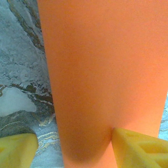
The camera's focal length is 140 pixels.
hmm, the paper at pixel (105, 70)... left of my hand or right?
right
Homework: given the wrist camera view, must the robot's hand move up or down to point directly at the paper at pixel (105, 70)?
up
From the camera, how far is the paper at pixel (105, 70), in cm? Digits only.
8.0
